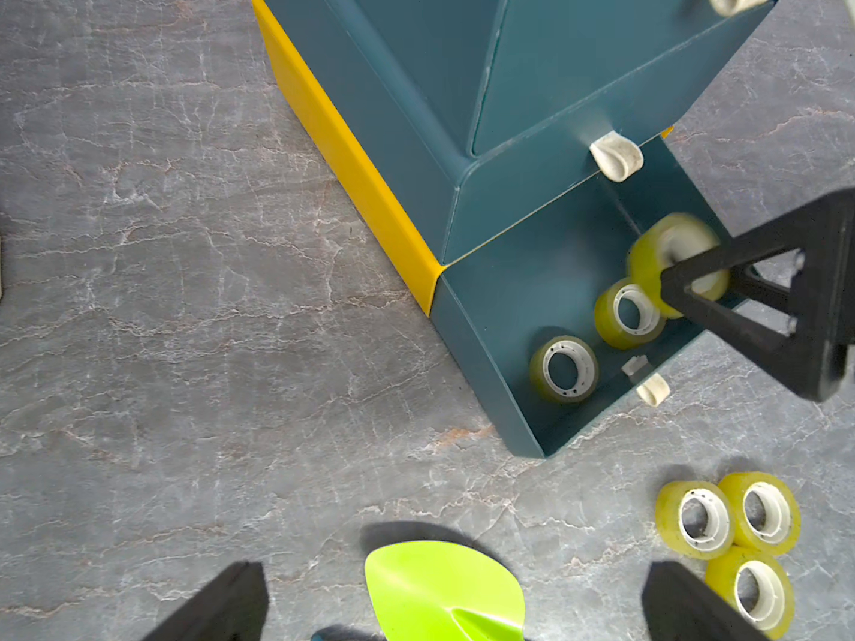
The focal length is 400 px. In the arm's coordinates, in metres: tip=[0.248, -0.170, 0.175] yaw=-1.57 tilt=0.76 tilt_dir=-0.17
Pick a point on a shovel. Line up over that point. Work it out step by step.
Shovel: at (446, 610)
Spot straight below the gripper: (404, 517)
Offset right in the picture ≈ 0.025 m
Offset up in the picture ≈ -0.048 m
Picture right, in the arm's axes = (cos(yaw), sin(yaw)) = (cos(-1.57), sin(-1.57)) = (0.001, -1.000)
Picture up, in the arm's axes = (-sin(yaw), cos(yaw)) = (1.000, 0.001)
Move = offset right * picture right + offset up * picture up = 0.025 * (0.001, -1.000) + (-0.048) * (1.000, 0.001) = (-0.048, -0.025) m
Target = tip + move = (0.248, -0.170) + (-0.048, -0.025) = (0.200, -0.195) m
Distance to move = sqrt((-0.048)^2 + (-0.025)^2) = 0.054 m
Lined up to begin with (within 0.02 m)? 0.054 >= 0.02, so no
